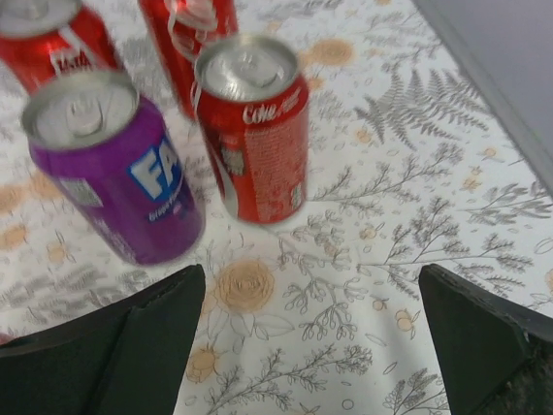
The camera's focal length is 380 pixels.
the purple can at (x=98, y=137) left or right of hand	Left.
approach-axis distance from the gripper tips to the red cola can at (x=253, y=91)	3.6 inches.
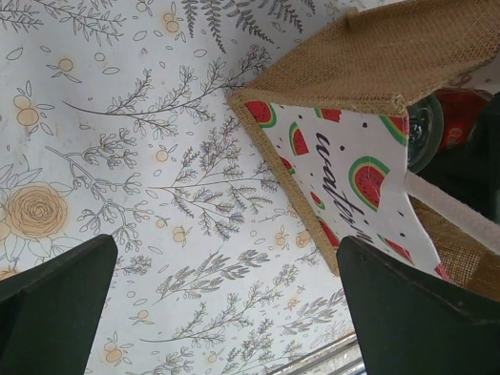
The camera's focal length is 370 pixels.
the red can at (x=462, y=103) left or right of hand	Right.
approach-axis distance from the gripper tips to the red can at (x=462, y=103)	4.7 inches.
